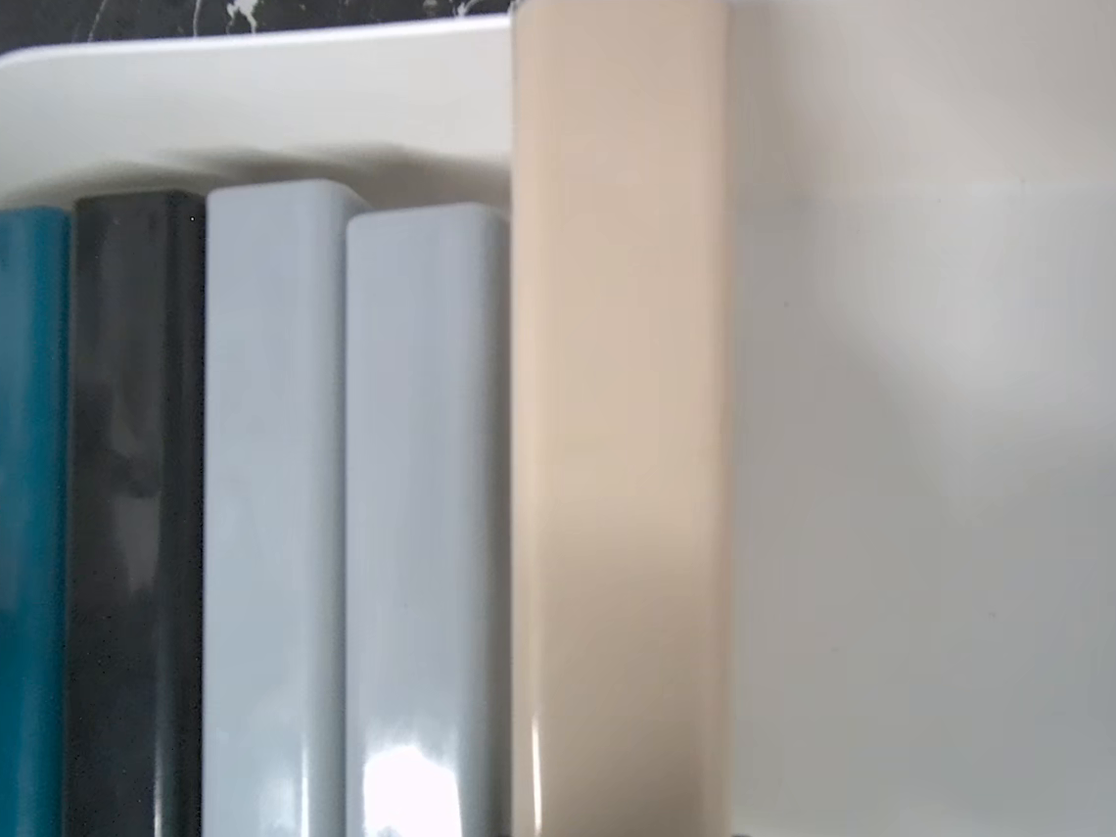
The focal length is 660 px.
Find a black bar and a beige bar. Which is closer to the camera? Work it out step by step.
Black bar: at (133, 494), depth: about 11.2 cm
Beige bar: at (623, 188), depth: about 7.7 cm
Compare the depths: 7.7 < 11.2
Closer: beige bar
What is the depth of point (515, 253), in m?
0.080
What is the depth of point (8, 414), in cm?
11.5
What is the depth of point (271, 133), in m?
0.128
